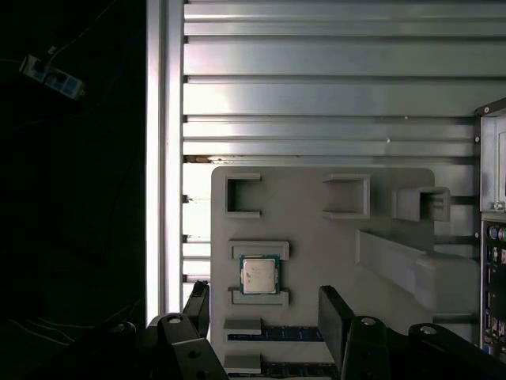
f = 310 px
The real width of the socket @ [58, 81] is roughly 7.3 cm.
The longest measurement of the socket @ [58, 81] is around 25.6 cm.
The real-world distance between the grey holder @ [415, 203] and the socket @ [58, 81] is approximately 130.2 cm.
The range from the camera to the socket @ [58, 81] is 114.9 cm.
